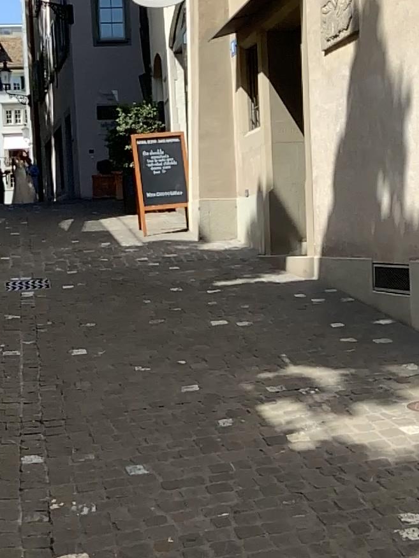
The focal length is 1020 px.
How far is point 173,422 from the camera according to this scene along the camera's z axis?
15.6ft

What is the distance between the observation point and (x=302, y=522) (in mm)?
3577

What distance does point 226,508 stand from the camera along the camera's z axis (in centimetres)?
374

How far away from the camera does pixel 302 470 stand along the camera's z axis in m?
4.07

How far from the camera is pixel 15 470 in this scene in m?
4.19
